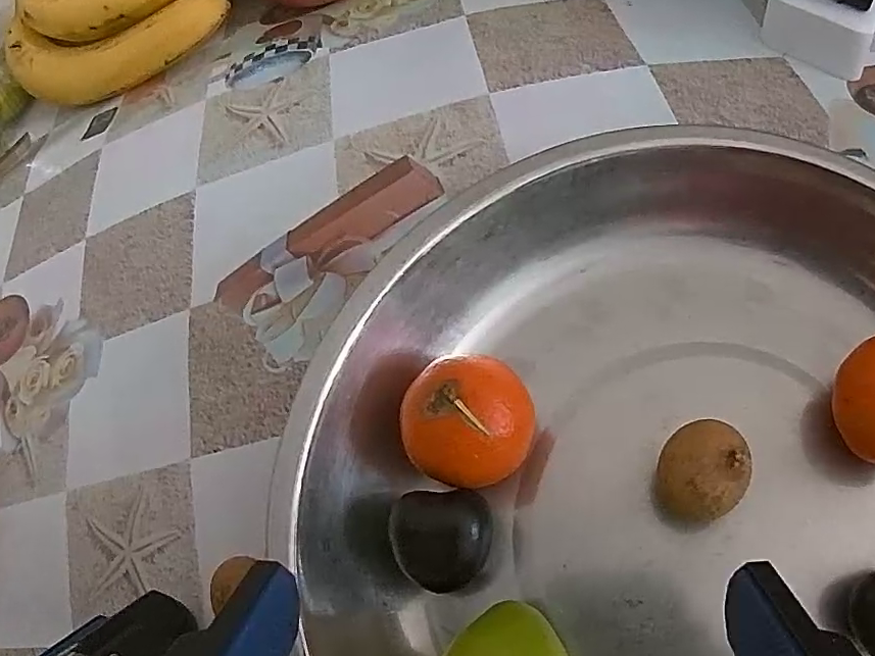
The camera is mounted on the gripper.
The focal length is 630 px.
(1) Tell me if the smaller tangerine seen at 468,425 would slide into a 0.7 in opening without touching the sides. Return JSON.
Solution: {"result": false}
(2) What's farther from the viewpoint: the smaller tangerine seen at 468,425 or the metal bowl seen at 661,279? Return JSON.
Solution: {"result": "metal bowl"}
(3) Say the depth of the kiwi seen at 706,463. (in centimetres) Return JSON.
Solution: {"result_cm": 15.2}
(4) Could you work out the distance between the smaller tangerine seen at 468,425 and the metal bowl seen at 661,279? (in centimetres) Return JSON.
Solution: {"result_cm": 8.3}
